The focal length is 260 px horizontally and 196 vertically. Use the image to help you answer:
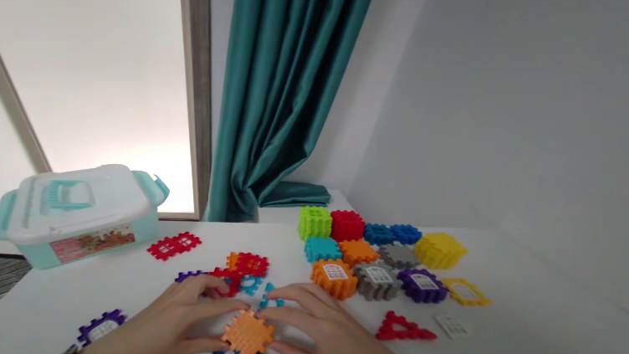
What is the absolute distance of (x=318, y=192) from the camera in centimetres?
116.2

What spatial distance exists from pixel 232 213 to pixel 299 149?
0.523 metres

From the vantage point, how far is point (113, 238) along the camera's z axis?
38.1 cm

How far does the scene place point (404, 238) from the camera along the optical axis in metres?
0.601

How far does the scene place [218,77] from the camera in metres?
0.851

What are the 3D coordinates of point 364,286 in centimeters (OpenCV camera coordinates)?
(6.8, 21.4, 43.4)

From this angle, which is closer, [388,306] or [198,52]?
[388,306]

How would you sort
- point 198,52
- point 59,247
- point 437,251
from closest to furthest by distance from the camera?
point 59,247 → point 437,251 → point 198,52

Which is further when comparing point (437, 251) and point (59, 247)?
point (437, 251)

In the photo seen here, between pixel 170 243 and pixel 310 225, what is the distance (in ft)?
0.874

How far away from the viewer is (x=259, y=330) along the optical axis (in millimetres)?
304

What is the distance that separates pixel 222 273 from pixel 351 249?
228 mm

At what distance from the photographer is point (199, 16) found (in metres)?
0.722

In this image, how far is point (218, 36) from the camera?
0.785 meters

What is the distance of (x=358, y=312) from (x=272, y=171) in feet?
2.520

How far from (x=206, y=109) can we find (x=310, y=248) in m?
0.783

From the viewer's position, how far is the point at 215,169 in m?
0.947

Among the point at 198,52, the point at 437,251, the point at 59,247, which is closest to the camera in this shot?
the point at 59,247

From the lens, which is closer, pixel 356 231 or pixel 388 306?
pixel 388 306

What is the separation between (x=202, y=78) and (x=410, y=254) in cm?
90.3

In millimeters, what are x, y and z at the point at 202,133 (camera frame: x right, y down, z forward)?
(-446, -233, 977)

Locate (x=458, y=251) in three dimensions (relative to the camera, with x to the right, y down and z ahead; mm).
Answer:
(231, 165, 536)

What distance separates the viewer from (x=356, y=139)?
3.973ft
